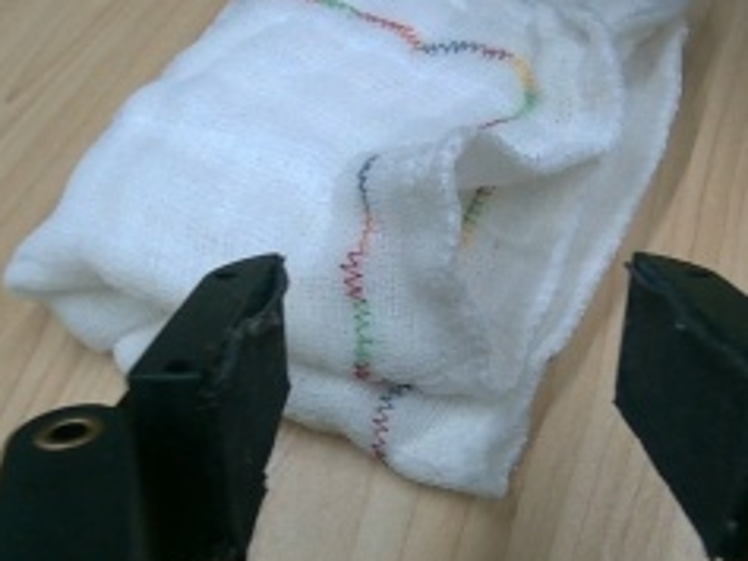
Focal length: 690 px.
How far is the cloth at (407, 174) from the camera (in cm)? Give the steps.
Physical size ~ 12.3 cm
Endpoints: (171, 65), (604, 266)
Size in the image = sqrt((604 - 171)**2 + (266 - 65)**2) = 477 px
Distance from the camera = focal length * physical size / size in the image = 690 * 12.3 / 477 = 17.8 cm
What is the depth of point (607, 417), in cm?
15.5
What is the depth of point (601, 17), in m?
0.192
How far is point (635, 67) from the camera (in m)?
0.185
